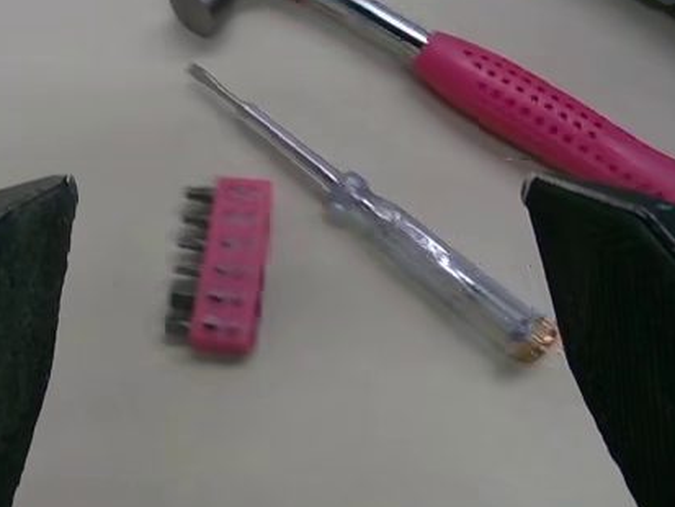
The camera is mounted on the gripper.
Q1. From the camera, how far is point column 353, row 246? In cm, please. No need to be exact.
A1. Somewhere near 19 centimeters.

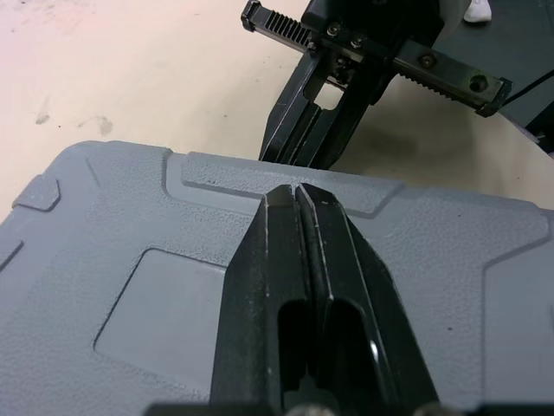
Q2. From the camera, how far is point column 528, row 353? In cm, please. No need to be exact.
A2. Somewhere near 8 centimeters.

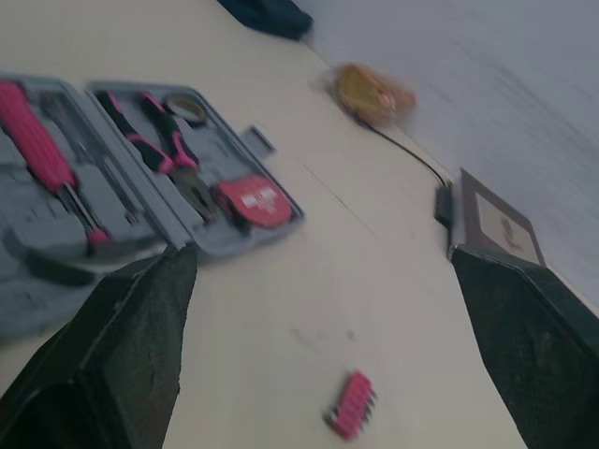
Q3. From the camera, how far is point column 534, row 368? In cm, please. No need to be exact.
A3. Somewhere near 7 centimeters.

